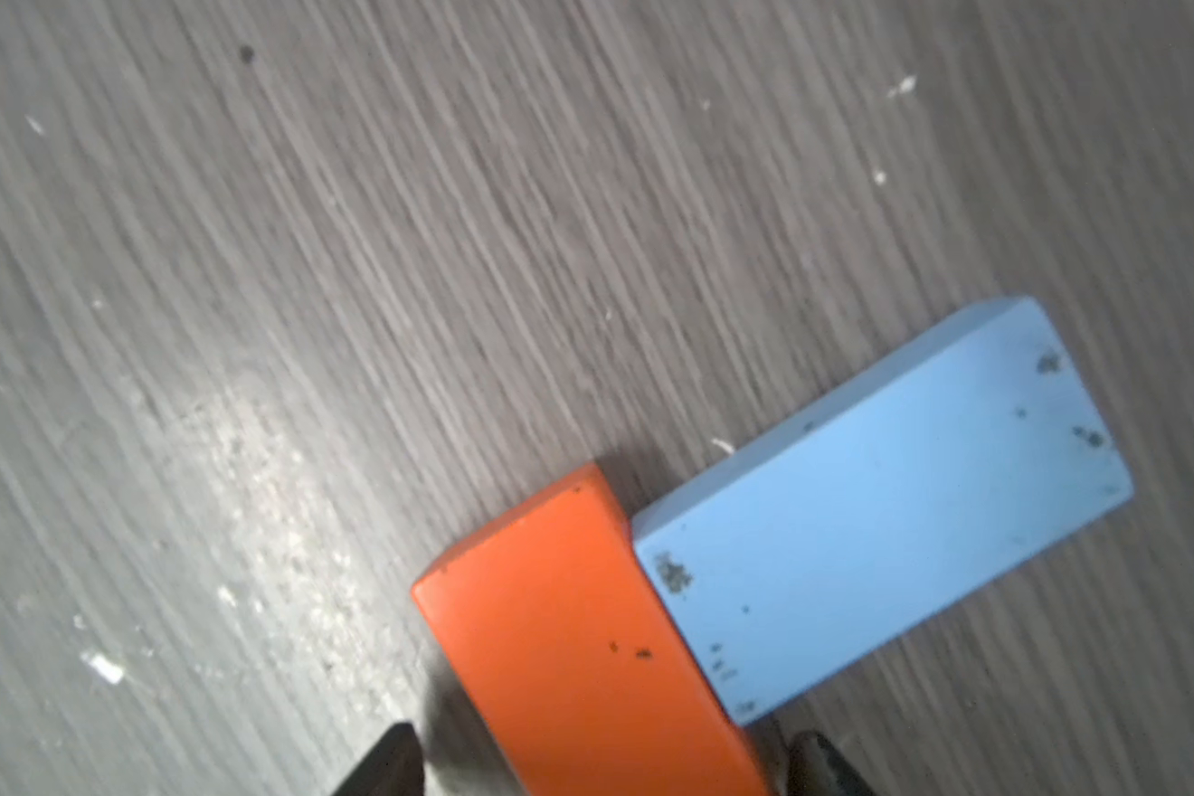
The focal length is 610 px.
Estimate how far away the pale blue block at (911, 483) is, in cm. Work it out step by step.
Real size ≈ 5.8 cm
Endpoints: (676, 622), (1081, 383)
Size in pixels = √((1081 - 676)² + (622 - 383)²) = 470 px
Distance = focal length · real size / size in pixels = 610 · 5.8 / 470 = 7.5 cm
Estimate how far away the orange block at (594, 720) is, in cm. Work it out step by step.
Real size ≈ 2.9 cm
Endpoints: (514, 767), (695, 664)
Size in pixels = √((695 - 514)² + (767 - 664)²) = 208 px
Distance = focal length · real size / size in pixels = 610 · 2.9 / 208 = 8.5 cm
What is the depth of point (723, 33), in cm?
8.8
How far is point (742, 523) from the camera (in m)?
0.082
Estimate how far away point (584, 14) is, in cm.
8.9
